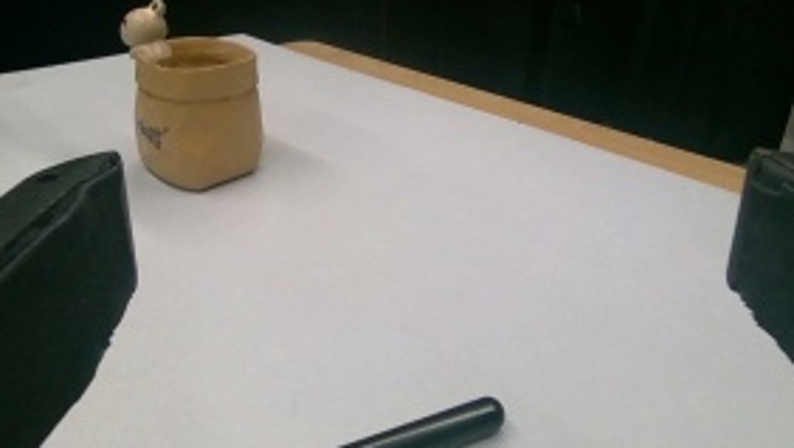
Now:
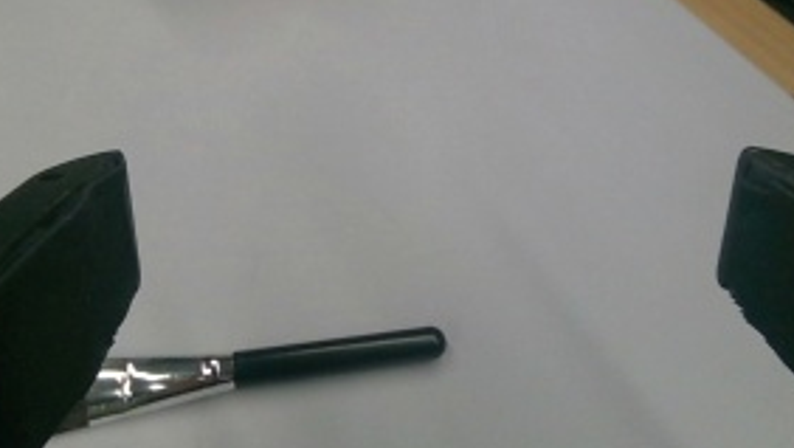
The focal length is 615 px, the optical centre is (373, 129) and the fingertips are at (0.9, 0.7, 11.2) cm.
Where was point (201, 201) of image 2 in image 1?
[221, 352]
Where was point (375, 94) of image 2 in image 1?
[364, 250]
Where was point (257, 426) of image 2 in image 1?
out of view
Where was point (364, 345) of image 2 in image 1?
[424, 429]
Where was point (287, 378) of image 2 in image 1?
out of view
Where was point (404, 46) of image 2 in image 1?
[377, 214]
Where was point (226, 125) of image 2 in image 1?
[231, 293]
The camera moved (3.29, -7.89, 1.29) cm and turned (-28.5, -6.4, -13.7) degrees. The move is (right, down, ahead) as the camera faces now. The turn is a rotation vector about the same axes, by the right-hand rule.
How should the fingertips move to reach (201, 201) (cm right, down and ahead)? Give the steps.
Match in image 1: (221, 352)
Lens distortion: small
Corrected for the turn = (221, 352) rotated by (28.5, 6.4, 13.7) degrees = (288, 6)
Parallax in y = 6 - 201 = -195 px
Pixels from centre = 6 - 129 = -123 px
Depth = (focal length * move down - pixels from centre * move ahead) / parallax = (615 * (-7.89) - (-123) * 1.29) / (-195) = (-4852.35 - (-158.67)) / (-195) = -4693.68 / (-195) = 24.1 cm
Right of the camera = (x - centre x) * depth / focal length = (201 - 373) * 24.1 / 615 = -6.7 cm
Down from the camera = (y - centre y) * depth / focal length = (201 - 129) * 24.1 / 615 = 2.8 cm
Offset = (right, down, depth) - fingertips = (-6.7, 2.8, 24.1) - (0.9, 0.7, 11.2) = (-7.6, 2.1, 12.9) cm
Would the fingertips close on that exact spot? no
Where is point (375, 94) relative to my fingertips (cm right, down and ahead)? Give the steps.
Match in image 1: (364, 250)
Lens distortion: small
Corrected for the turn = (364, 250) rotated by (28.5, 6.4, 13.7) degrees = (443, -58)
Parallax in y = -58 - 94 = -152 px
Pixels from centre = -58 - 129 = -187 px
Depth = (focal length * move down - pixels from centre * move ahead) / parallax = (615 * (-7.89) - (-187) * 1.29) / (-152) = (-4852.35 - (-241.23)) / (-152) = -4611.12 / (-152) = 30.3 cm
Right of the camera = (x - centre x) * depth / focal length = (375 - 373) * 30.3 / 615 = 0.1 cm
Down from the camera = (y - centre y) * depth / focal length = (94 - 129) * 30.3 / 615 = -1.7 cm
Offset = (right, down, depth) - fingertips = (0.1, -1.7, 30.3) - (0.9, 0.7, 11.2) = (-0.8, -2.4, 19.1) cm
Would the fingertips close on that exact spot? no
